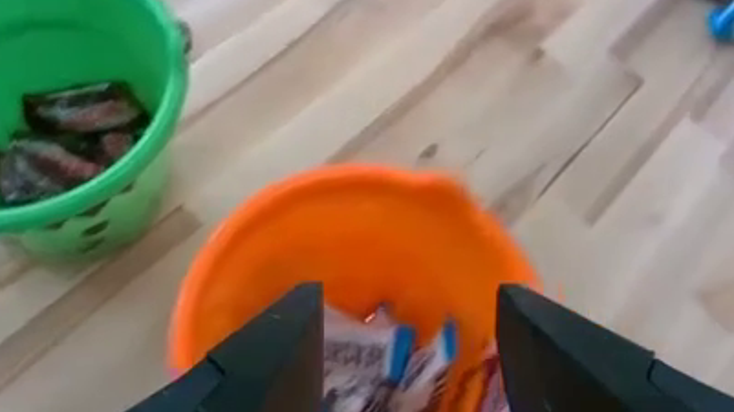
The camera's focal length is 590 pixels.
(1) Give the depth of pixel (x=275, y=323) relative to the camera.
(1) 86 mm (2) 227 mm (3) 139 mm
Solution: 1
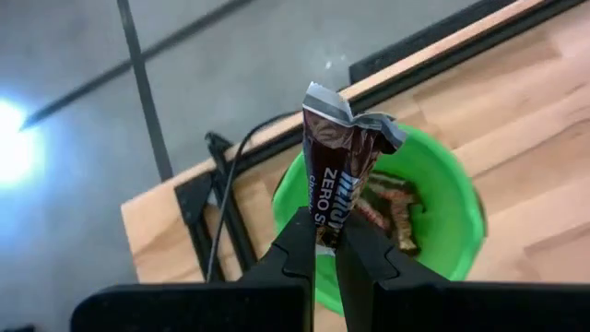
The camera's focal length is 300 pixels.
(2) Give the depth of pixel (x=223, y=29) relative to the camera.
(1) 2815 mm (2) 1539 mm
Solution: 2
